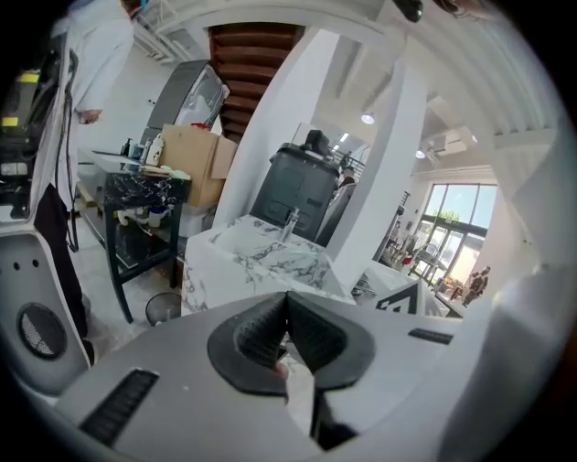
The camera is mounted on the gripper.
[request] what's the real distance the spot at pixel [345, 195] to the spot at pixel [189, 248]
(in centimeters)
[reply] About 131.6 cm.
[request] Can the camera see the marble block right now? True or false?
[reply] True.
